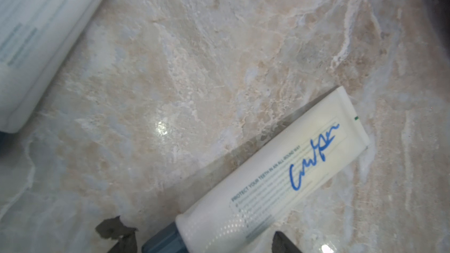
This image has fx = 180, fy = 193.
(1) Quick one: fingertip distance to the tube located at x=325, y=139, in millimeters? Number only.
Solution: 98
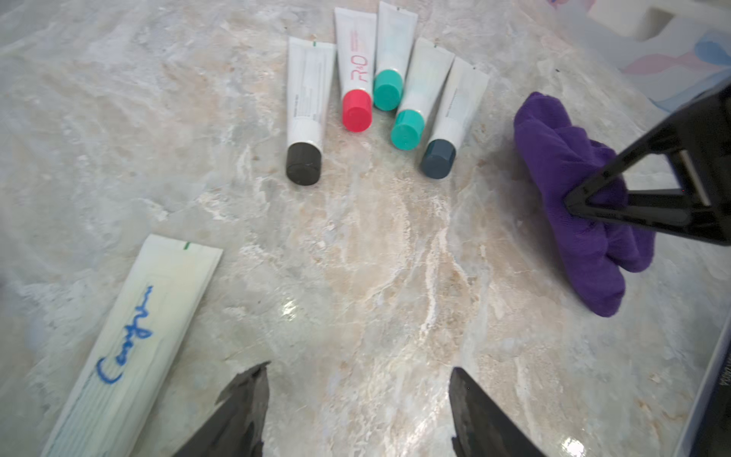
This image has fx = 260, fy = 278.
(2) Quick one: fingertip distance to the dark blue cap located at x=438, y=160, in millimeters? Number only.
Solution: 177
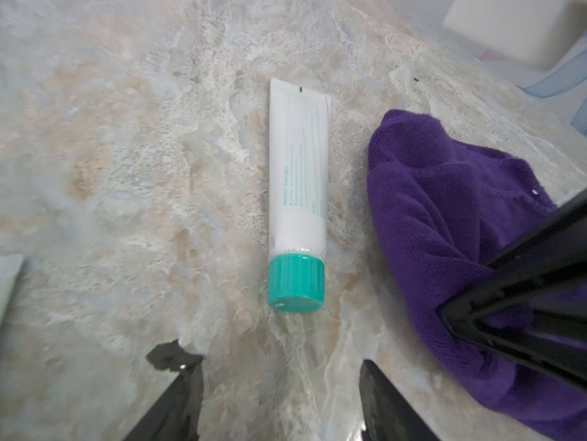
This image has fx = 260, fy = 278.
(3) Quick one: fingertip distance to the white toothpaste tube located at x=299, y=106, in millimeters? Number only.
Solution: 147
